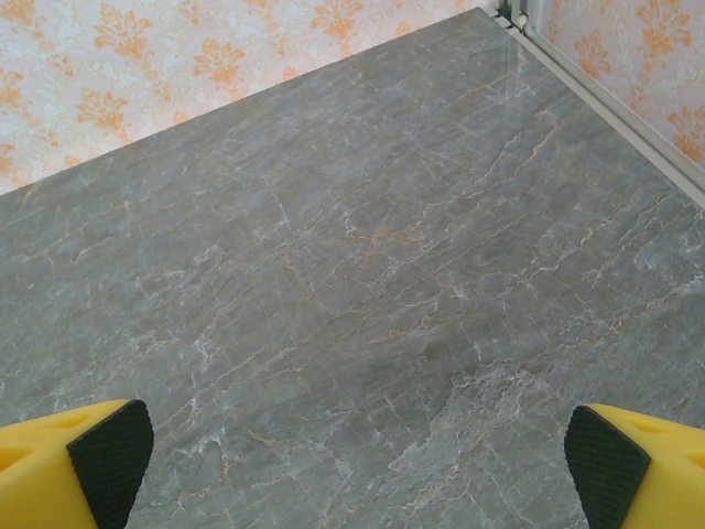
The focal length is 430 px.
<question>distance from camera to the wall at (165, 66), in millimeters? Just the number.</question>
<answer>463</answer>
<question>Determine whether point (125, 204) is positioned at a distance of less than 200 mm from the camera. Reply YES or NO.</question>
<answer>NO</answer>
<question>Let me know the depth of point (243, 442). Give it in millimeters. Just the number.</question>
<answer>266</answer>
<question>Quick one: depth of point (425, 39), in millimeters? Just the number.</question>
<answer>472</answer>
<question>Tell me if point (136, 135) is beyond 310 mm from the camera. Reply YES or NO.</question>
<answer>YES</answer>
<question>What depth would a depth sensor at the camera report for point (441, 259), in millimeters? Just the number.</question>
<answer>307</answer>
<question>Give the range difference of point (17, 406) relative to point (550, 399). Give it in millimeters. Just the number.</question>
<answer>85</answer>
<question>I'm wondering how far point (136, 135) is from the wall at (165, 66). Give it in millimeters. Just the number.</question>
<answer>93</answer>
